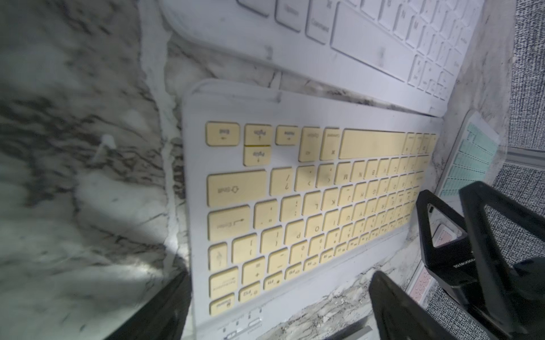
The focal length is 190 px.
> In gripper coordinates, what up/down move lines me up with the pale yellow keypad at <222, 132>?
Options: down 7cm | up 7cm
up 7cm
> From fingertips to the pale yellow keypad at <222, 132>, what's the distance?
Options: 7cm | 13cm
7cm
